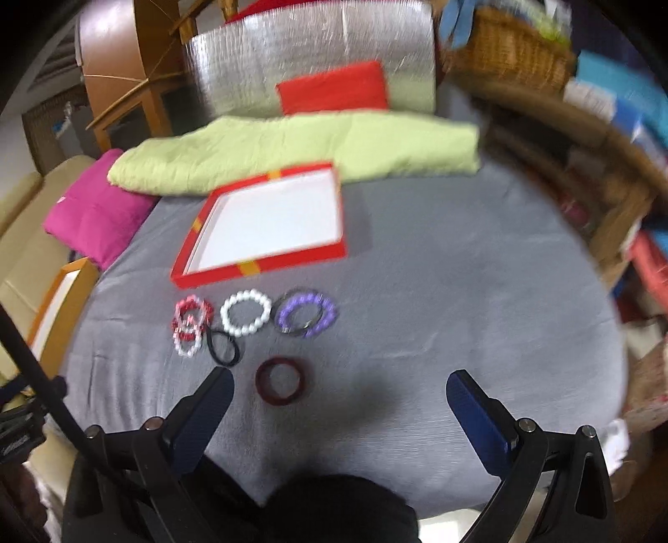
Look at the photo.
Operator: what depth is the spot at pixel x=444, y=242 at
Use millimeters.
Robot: about 394 millimeters
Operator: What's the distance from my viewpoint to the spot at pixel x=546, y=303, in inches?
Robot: about 11.5 inches
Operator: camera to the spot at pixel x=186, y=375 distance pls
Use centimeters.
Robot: about 25.8 centimeters
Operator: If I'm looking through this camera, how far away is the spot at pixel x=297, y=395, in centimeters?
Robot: about 23.9 centimeters
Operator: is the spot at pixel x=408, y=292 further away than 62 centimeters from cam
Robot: no
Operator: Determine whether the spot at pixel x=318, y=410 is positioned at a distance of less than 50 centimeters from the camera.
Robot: yes
